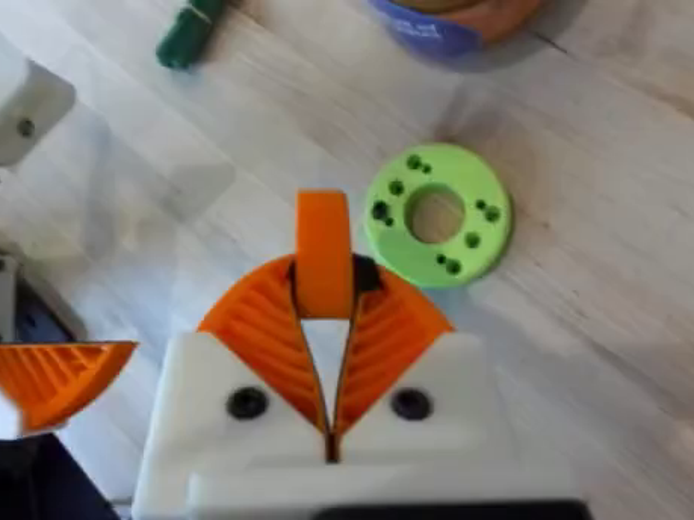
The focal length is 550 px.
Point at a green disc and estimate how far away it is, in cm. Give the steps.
Location: (436, 167)
Opposite edges: (366, 215), (511, 215)
Apparent size = 511 − 366 = 145 px
Physical size ≈ 9.2 cm
Distance = focal length × physical size / apparent size = 550 × 9.2 / 145 = 34.9 cm
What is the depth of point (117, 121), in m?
0.477
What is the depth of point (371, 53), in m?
0.410
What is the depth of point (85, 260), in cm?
46.5
